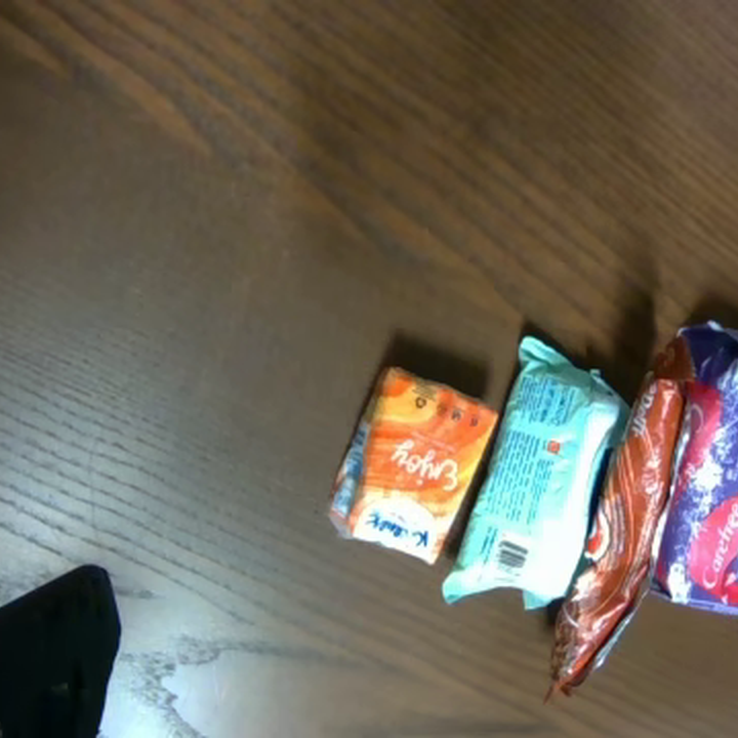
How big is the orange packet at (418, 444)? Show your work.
Actual span ≈ 7.2 cm
Endpoints: (377, 541), (443, 387)
Span in pixels = sqrt((443 - 377)^2 + (541 - 387)^2) = 168 px
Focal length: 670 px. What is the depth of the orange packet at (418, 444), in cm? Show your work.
Distance from the camera = focal length * actual span / span in pixels = 670 * 7.2 / 168 = 28.7 cm
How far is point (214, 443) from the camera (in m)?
0.296
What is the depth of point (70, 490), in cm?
28.2
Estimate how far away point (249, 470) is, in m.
0.301
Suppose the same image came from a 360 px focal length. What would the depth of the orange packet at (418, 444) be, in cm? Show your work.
Distance from the camera = focal length * actual span / span in pixels = 360 * 7.2 / 168 = 15.4 cm
